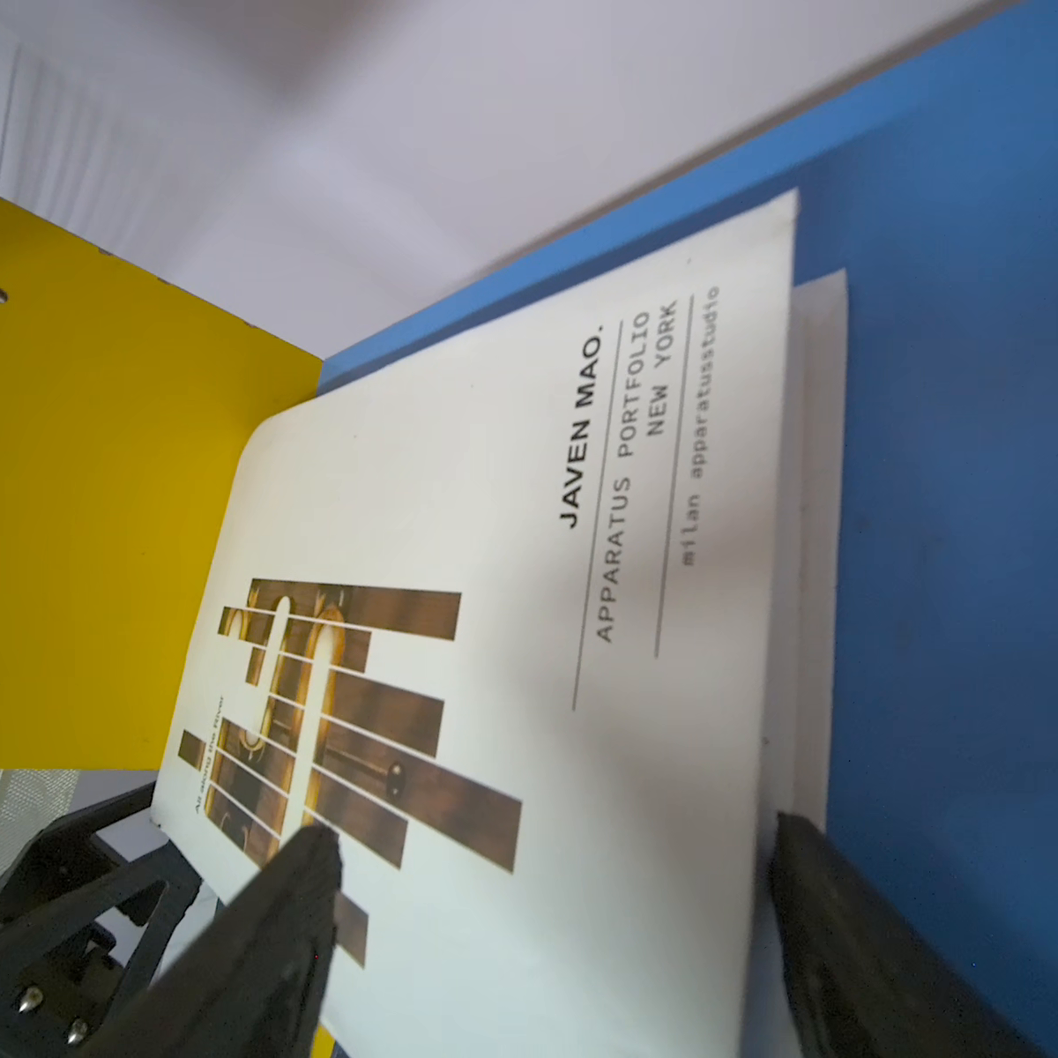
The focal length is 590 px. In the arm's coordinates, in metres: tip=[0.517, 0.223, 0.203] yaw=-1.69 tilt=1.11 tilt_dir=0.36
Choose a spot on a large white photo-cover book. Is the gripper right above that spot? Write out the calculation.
Large white photo-cover book: pixel (532, 513)
Where the gripper would land: (596, 855)
Offset right in the image ≈ -0.010 m
Offset up in the image ≈ 0.062 m
Image right, in the arm's axes = (cos(yaw), sin(yaw)) = (cos(-1.69), sin(-1.69)) = (-0.119, -0.993)
Image up, in the arm's axes = (-sin(yaw), cos(yaw)) = (0.993, -0.119)
Move = offset right × image right + offset up × image up = -0.010 × (-0.119, -0.993) + 0.062 × (0.993, -0.119) = (0.063, 0.003) m
Goal = tip + move = (0.517, 0.223) + (0.063, 0.003) = (0.580, 0.226) m
Distance to move = √(0.063² + 0.003²) = 0.063 m
Lined up (within 0.02 m)? 0.063 ≥ 0.02, so no
